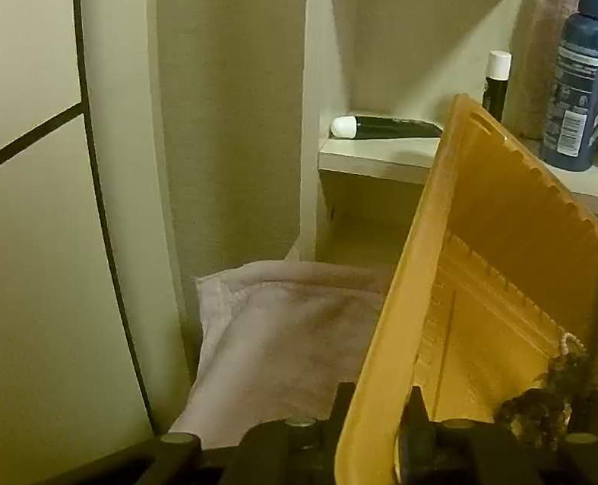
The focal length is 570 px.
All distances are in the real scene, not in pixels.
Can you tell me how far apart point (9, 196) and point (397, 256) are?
11.88 inches

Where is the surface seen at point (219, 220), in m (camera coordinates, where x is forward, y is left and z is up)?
(0.550, 0.078, 0.022)

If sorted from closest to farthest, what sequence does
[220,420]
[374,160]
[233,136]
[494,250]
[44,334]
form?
[220,420] → [494,250] → [374,160] → [44,334] → [233,136]

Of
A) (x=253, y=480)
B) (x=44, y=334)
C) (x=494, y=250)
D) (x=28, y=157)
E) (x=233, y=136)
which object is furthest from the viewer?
(x=233, y=136)

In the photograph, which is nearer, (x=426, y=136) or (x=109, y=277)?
(x=426, y=136)

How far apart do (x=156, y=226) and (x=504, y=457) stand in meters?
0.469

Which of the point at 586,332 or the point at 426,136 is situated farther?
the point at 426,136

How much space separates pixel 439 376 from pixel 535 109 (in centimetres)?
24.1

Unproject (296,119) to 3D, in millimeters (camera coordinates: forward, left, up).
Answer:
(475, 3, 104)

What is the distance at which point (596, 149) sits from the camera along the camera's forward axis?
13.79 inches

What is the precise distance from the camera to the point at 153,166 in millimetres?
482

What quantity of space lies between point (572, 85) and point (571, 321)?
0.156m

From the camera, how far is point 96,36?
42.4 cm

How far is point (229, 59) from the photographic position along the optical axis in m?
0.459

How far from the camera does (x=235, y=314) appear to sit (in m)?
0.394

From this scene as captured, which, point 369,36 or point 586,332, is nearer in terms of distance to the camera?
point 586,332

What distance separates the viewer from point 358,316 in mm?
369

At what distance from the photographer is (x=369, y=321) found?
36.4 cm

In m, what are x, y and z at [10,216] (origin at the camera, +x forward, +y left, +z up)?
(0.390, 0.220, 0.021)

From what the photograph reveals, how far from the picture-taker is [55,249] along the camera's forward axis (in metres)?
0.452

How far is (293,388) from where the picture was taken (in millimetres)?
316

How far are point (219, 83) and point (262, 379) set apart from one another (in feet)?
0.875

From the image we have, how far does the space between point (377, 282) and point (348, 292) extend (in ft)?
0.070
